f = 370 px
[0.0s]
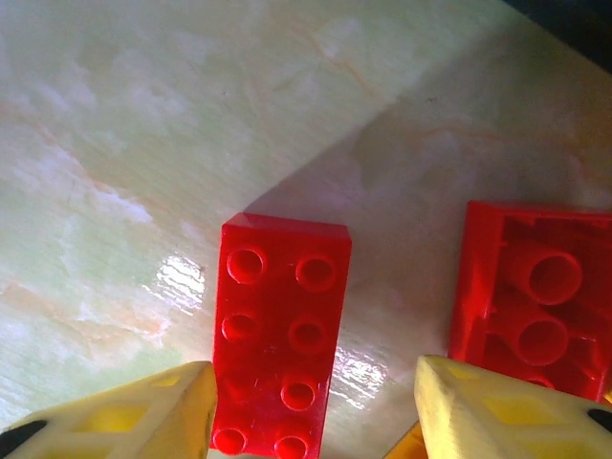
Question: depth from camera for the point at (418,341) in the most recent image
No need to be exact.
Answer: around 0.11 meters

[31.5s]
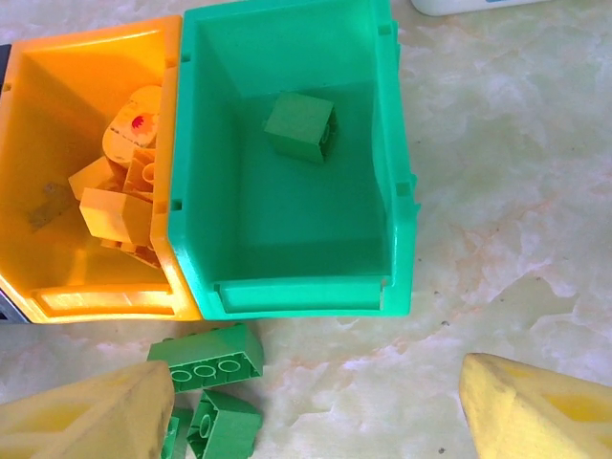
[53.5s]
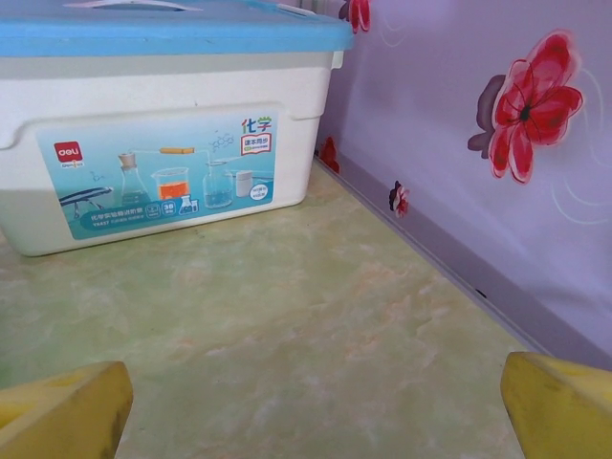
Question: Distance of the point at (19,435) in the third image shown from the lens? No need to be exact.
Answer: around 0.06 meters

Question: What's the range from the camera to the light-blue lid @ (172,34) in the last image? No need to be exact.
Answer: around 0.25 meters

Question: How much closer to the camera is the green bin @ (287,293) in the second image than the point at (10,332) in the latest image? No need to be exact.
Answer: 0.05 meters

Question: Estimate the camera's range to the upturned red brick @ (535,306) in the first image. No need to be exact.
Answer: around 0.09 meters

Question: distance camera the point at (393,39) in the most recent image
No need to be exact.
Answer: around 0.43 meters

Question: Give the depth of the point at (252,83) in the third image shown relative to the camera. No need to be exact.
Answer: around 0.30 meters

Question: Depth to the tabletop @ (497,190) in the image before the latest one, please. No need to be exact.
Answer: around 0.24 meters

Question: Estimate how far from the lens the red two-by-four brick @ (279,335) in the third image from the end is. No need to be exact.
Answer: around 0.09 meters

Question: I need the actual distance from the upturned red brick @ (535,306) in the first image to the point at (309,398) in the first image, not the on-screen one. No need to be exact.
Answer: around 0.06 meters

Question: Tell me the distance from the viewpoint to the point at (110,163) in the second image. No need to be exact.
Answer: around 0.26 meters

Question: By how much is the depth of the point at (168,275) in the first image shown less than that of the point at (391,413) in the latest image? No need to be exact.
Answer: 0.12 meters

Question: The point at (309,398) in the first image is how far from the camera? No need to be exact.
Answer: around 0.10 meters

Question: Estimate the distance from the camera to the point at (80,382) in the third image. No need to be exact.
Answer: around 0.08 meters

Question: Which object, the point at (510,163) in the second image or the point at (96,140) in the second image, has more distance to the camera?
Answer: the point at (96,140) in the second image

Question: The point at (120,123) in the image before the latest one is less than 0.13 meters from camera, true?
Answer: no

